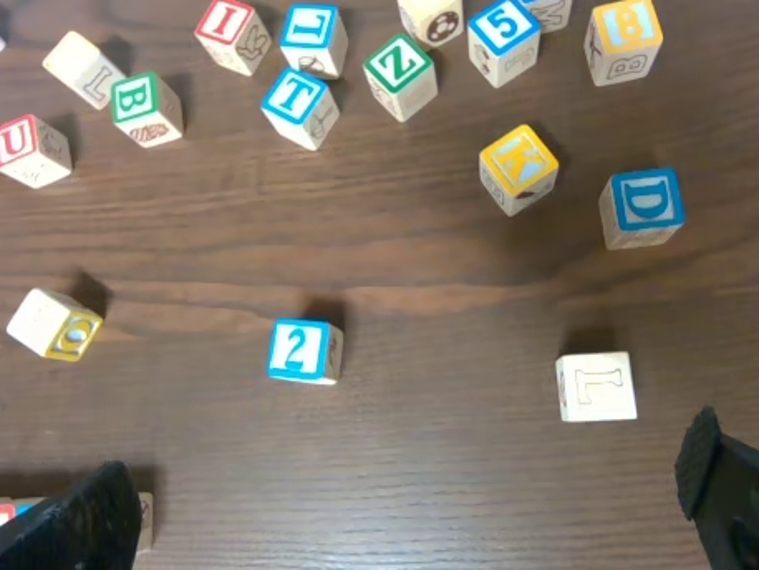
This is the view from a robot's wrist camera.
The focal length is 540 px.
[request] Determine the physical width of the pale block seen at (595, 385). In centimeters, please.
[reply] Approximately 3.3 cm
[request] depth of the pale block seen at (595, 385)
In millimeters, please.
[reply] Approximately 244 mm
